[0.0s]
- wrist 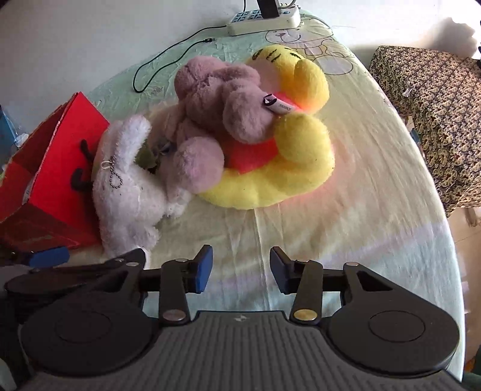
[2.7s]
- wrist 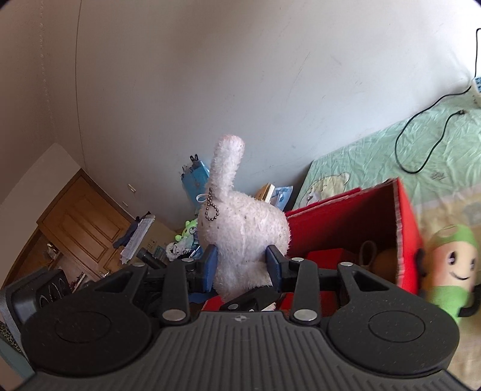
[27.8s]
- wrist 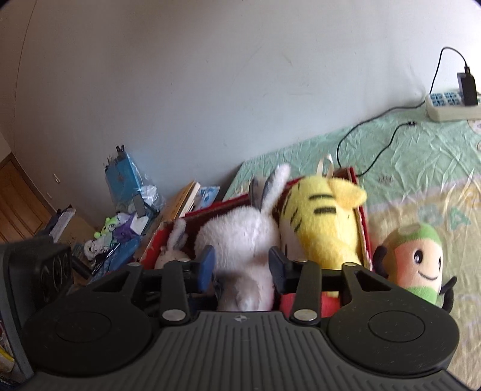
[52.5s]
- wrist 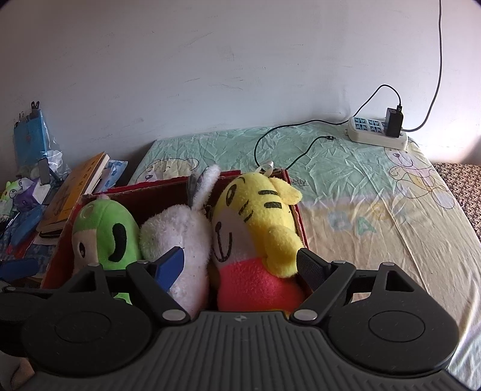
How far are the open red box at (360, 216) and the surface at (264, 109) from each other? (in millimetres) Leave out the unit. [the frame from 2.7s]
492
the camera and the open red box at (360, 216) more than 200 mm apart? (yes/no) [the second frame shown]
Yes.
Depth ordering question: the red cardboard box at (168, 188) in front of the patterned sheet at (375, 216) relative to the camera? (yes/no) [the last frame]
Yes.
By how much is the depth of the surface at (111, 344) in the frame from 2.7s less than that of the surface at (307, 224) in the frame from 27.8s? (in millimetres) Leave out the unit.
112
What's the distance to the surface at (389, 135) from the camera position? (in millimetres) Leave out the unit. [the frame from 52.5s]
448
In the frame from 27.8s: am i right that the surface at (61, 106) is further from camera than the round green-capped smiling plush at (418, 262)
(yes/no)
Yes.
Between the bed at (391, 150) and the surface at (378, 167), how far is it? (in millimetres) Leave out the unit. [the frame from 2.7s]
59
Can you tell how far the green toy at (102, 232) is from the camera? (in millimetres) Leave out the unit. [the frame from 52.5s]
163
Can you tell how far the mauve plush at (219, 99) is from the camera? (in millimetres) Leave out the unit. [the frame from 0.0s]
184
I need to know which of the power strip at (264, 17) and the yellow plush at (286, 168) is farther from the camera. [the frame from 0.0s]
power strip
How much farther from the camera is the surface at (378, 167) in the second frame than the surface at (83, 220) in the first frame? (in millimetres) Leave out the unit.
214
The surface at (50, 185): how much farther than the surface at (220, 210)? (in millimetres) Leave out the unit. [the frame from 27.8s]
1107
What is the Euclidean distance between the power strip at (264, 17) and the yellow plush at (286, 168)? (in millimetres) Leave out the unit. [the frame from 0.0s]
418
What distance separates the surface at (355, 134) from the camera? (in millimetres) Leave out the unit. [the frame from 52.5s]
491
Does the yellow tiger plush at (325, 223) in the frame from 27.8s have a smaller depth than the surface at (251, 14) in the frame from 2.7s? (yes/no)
Yes.
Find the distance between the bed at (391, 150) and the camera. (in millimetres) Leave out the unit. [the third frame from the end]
428
